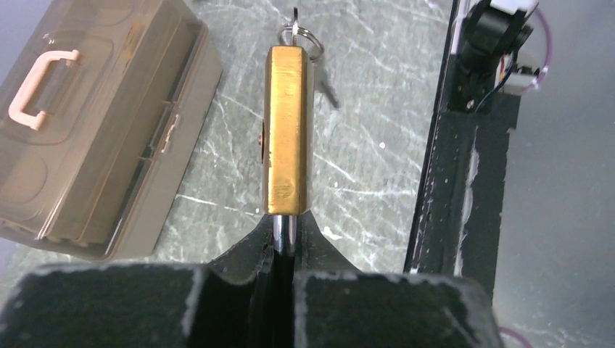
Along the camera's viewing axis, the point at x=511, y=127 is 51.6 cm out.
Of the two, the point at x=499, y=82 and the point at x=311, y=246, the farther is the point at x=499, y=82.
The point at x=390, y=180 has a depth from the camera of 52.5 cm.
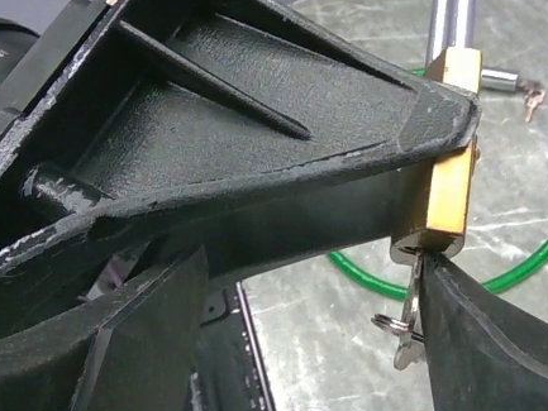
Along the camera's viewing axis, the point at x=243, y=113 is 12.8 cm out.
Of the two, the point at x=219, y=181 and the point at x=542, y=340, the farther is the point at x=219, y=181.
The point at x=529, y=92 has a depth from the camera of 55.8 cm.
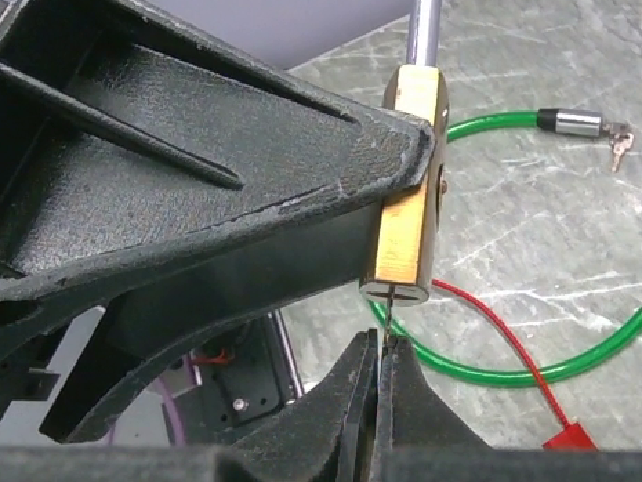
Along the camera's viewing axis, the point at x=66, y=301 is 12.1 cm out.
Of the two, the point at x=31, y=361 and the point at x=228, y=195, the farther is the point at x=31, y=361.
The point at x=533, y=294 has a depth from the camera of 50.2 cm.
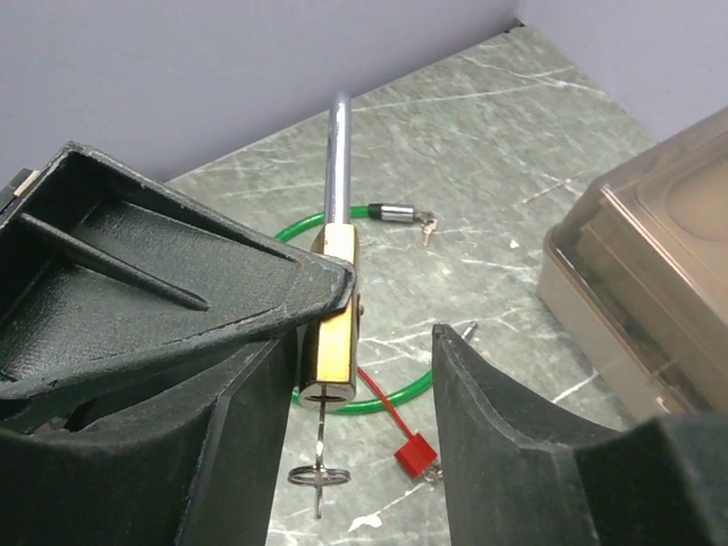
Along the camera's viewing axis, the point at x=87, y=135 is 62.4 cm out.
Of the two, the point at x=60, y=300 and the point at x=631, y=423, the farther is the point at x=631, y=423.
The point at x=68, y=196 has a depth from the camera of 13.0 cm.
